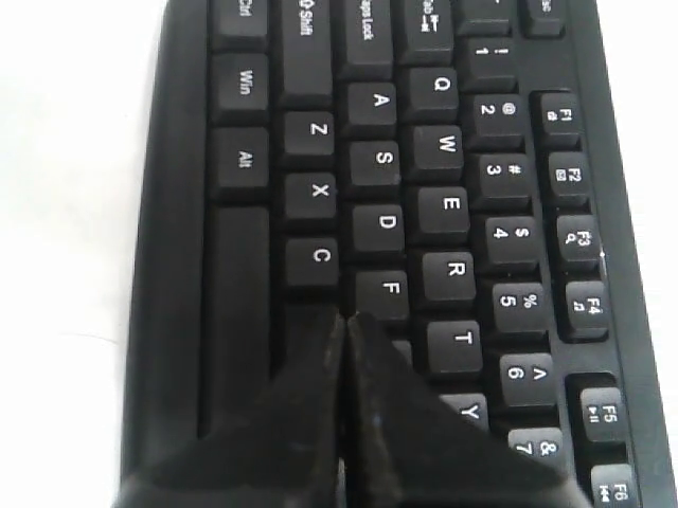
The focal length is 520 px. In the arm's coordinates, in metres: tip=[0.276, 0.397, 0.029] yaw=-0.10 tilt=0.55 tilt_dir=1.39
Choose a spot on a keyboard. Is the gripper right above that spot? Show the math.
Keyboard: at (387, 222)
Where the gripper would land: (338, 373)
Error right in the image ≈ 0.013 m
Error up in the image ≈ 0.041 m
Image right, in the arm's axes = (cos(yaw), sin(yaw)) = (cos(-0.10), sin(-0.10)) = (0.995, -0.100)
Image up, in the arm's axes = (-sin(yaw), cos(yaw)) = (0.100, 0.995)
Move = error right × image right + error up × image up = 0.013 × (0.995, -0.100) + 0.041 × (0.100, 0.995) = (0.017, 0.039) m
New position = tip + move = (0.276, 0.397) + (0.017, 0.039) = (0.293, 0.436) m
Distance to move = √(0.017² + 0.039²) = 0.043 m
Lined up (within 0.02 m)? 0.043 ≥ 0.02, so no
